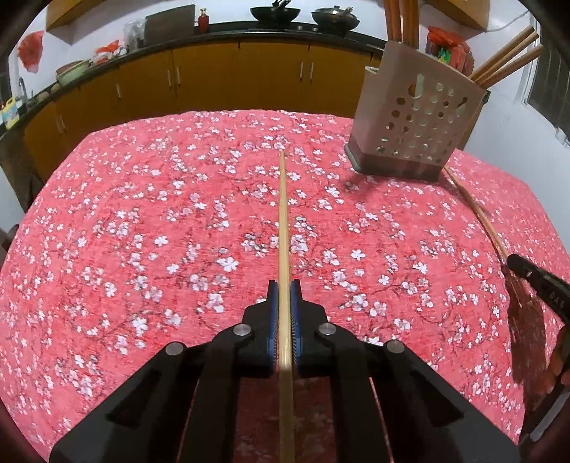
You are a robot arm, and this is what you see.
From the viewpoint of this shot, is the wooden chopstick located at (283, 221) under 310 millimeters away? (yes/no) Yes
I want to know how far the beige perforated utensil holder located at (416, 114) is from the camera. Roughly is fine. About 16 centimeters
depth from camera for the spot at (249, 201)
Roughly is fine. About 18 centimeters
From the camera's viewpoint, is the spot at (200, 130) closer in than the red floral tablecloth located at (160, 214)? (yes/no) No
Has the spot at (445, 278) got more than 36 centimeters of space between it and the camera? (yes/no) No
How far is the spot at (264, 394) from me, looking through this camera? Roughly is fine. About 9 centimeters
